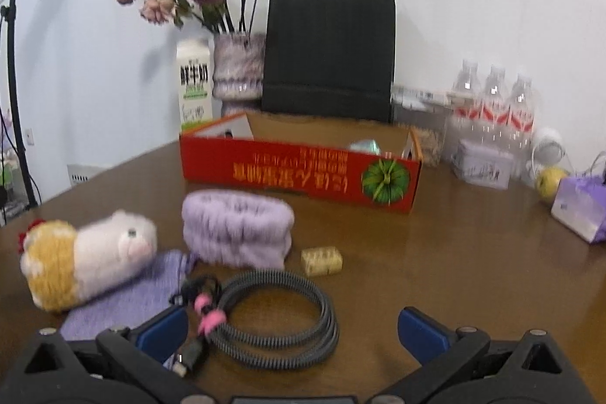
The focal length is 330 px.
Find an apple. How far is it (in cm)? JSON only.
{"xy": [550, 179], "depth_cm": 42.3}
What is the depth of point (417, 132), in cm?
54.7
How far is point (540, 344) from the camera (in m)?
0.069
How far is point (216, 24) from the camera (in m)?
0.564
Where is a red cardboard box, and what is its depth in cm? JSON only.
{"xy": [300, 175], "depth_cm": 40.0}
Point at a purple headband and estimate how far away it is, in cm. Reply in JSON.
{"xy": [237, 226], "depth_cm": 24.9}
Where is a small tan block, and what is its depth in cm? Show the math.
Location: (321, 260)
Edges: (301, 264), (342, 258)
Size in pixels = sqrt((342 - 301)**2 + (264 - 258)**2) = 41 px
Physical size ~ 3.6 cm
Depth = focal length * physical size / size in pixels = 330 * 3.6 / 41 = 29.0 cm
